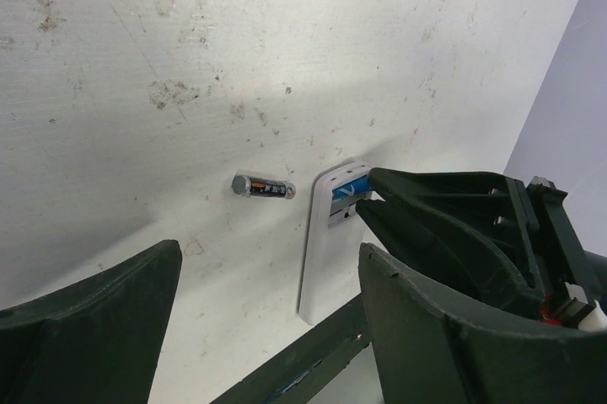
Operator: Reading the objects left to right like words in a sentence, does the dark battery at pixel <249, 185> come after or before the blue battery at pixel <356, 187>?
Robot: before
Operator: Tap the dark battery at pixel <249, 185> on its right side, camera view. Does the dark battery at pixel <249, 185> end up farther or closer, relative to the blue battery at pixel <356, 187>?
Robot: farther
